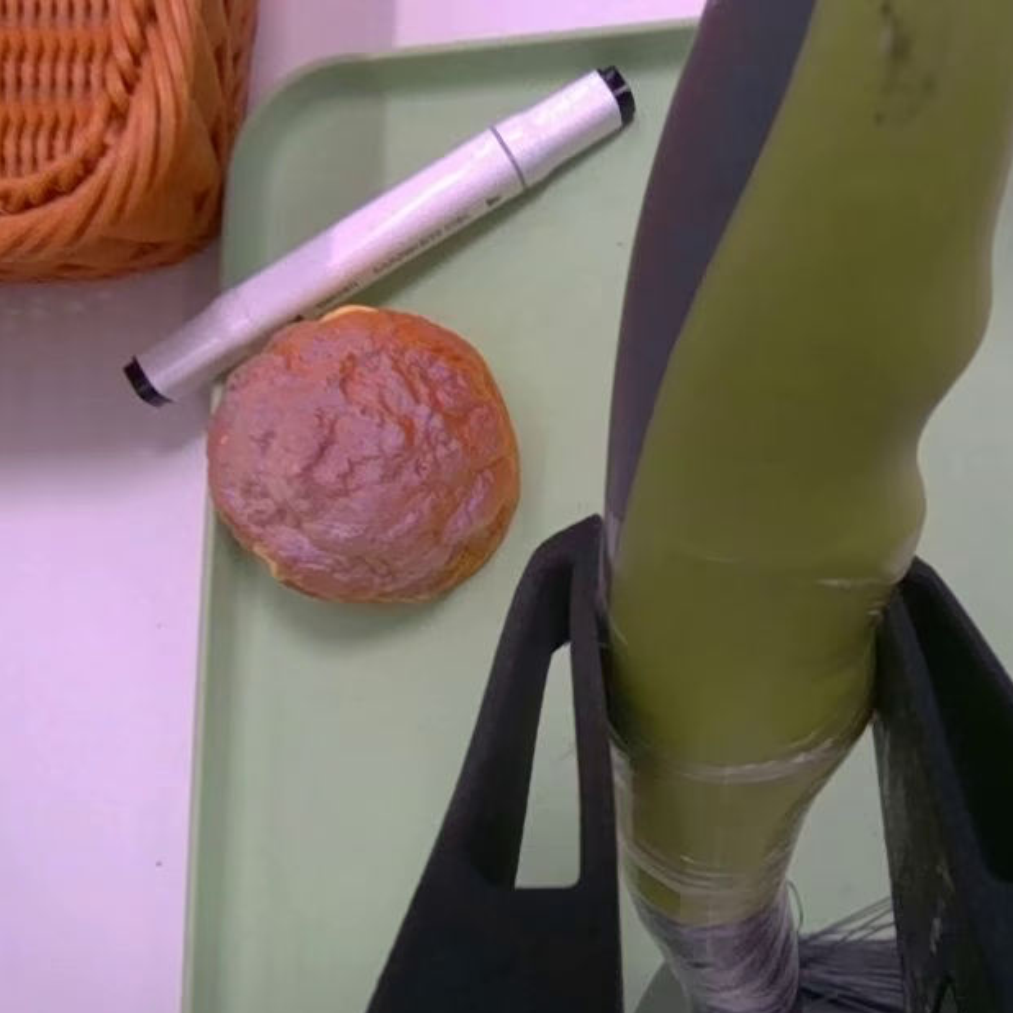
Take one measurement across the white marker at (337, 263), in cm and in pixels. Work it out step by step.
Actual size ≈ 15.0 cm
Edges: (133, 389), (626, 86)
Size in pixels = √((626 - 133)² + (389 - 86)²) = 579 px
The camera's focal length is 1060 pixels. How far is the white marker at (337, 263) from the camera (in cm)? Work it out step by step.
Depth = focal length × actual size / size in pixels = 1060 × 15.0 / 579 = 27.5 cm
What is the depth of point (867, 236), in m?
0.085
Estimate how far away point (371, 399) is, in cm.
23.2
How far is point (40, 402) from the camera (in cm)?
31.4
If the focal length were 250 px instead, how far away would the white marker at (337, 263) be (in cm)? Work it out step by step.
Depth = focal length × actual size / size in pixels = 250 × 15.0 / 579 = 6.5 cm
